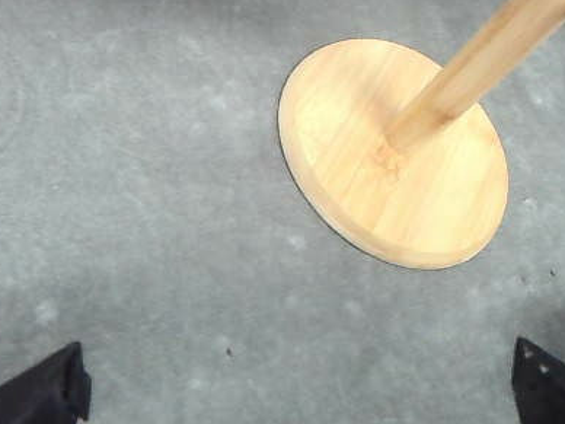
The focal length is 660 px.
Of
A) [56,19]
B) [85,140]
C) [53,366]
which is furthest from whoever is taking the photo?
[56,19]

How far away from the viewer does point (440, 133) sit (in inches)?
14.30

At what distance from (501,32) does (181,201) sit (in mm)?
169

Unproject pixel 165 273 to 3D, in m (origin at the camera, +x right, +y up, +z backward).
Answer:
(-0.054, -0.028, -0.306)

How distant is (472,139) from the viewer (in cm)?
40.9

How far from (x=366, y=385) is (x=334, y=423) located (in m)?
0.026

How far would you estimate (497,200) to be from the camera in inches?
15.60

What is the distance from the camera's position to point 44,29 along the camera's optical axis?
0.338 meters

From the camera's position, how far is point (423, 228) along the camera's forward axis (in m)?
0.363

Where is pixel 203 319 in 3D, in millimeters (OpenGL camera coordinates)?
(-36, -49, -303)

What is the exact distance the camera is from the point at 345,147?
366 mm

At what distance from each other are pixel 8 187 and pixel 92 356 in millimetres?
84

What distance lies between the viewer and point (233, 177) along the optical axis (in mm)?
344

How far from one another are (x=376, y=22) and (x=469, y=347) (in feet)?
0.727

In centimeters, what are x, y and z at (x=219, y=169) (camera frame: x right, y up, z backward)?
(-3.3, 2.2, -34.2)

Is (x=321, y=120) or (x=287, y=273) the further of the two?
(x=321, y=120)

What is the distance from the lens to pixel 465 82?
0.325 m

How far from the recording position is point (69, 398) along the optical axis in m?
0.117

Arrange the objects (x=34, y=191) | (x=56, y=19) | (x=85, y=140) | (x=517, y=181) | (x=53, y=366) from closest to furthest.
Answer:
(x=53, y=366), (x=34, y=191), (x=85, y=140), (x=56, y=19), (x=517, y=181)

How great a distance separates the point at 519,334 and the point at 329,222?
12.7 centimetres

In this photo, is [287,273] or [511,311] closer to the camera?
[287,273]

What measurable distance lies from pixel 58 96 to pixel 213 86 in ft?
0.268

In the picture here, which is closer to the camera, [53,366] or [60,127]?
[53,366]
